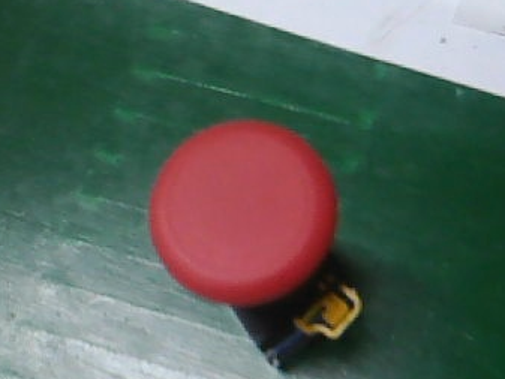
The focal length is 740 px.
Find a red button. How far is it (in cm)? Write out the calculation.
Location: (243, 217)
Edge pixels: (150, 214), (336, 214)
Size in pixels = 336 − 150 = 186 px
Real size ≈ 3.7 cm
Depth = focal length × real size / size in pixels = 740 × 3.7 / 186 = 14.7 cm
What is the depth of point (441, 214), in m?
0.22
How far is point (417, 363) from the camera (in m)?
0.21
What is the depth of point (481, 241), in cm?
21.6
